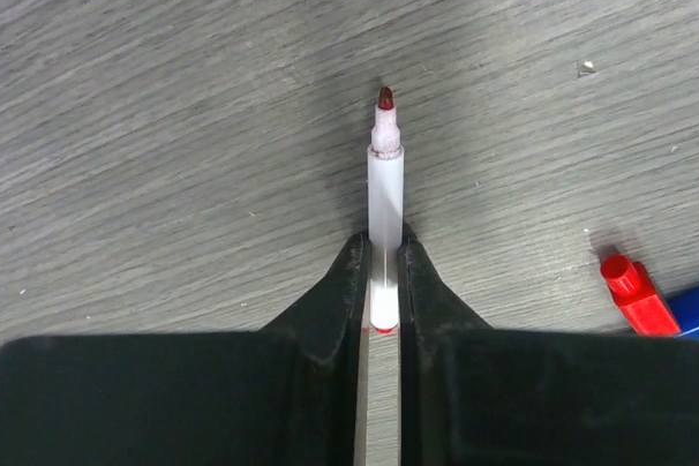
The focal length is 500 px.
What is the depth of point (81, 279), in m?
0.162
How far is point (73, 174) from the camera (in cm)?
13.4
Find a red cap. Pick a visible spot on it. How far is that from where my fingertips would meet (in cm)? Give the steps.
Where the fingertips would meet: at (379, 252), depth ≈ 14.9 cm
Red cap: at (640, 303), depth ≈ 14.5 cm
Forward = object depth − fingertip depth = 14.5 − 14.9 = -0.4 cm
Right of the fingertips ≈ 7.6 cm
Down from the fingertips ≈ 1.5 cm
Total distance = √(forward² + right² + down²) = √((-0.4)² + 7.6² + 1.5²) = 7.8 cm
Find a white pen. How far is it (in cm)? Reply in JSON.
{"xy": [385, 151], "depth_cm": 11.9}
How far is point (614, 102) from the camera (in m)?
0.117
